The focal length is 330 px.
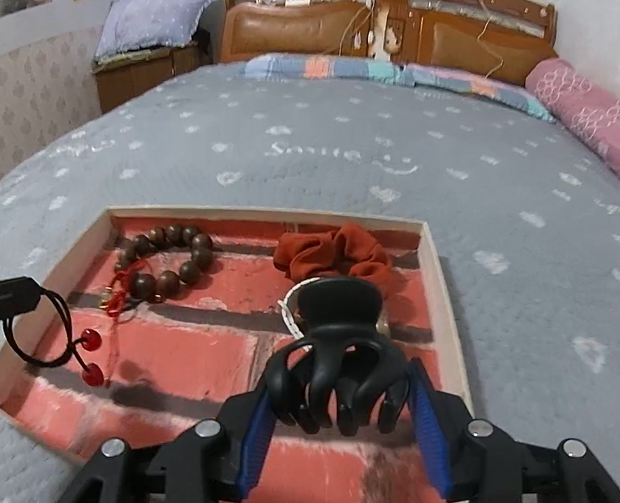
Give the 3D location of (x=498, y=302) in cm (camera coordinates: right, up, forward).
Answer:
(16.3, -4.2, 25.2)

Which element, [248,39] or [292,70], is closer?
[292,70]

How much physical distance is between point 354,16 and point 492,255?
5.108 ft

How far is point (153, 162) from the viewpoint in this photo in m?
0.496

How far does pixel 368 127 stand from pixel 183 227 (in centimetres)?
46.0

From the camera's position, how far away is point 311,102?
79.0cm

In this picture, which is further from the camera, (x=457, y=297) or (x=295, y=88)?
(x=295, y=88)

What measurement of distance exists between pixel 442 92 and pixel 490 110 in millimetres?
214

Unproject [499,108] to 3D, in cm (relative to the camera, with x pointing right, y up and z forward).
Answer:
(67.9, 54.7, 99.5)

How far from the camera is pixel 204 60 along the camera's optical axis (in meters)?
1.580

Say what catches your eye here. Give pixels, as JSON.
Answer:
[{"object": "black hair tie", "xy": [51, 335]}]

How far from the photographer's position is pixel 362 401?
0.089m

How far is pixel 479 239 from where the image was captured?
12.85 inches

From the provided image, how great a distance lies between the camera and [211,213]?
30.3 cm

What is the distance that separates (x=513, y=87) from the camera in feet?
3.851

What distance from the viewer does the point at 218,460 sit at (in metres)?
0.064

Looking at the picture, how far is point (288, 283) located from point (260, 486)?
15.8cm

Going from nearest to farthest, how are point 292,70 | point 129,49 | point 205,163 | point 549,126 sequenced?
point 205,163 → point 549,126 → point 292,70 → point 129,49
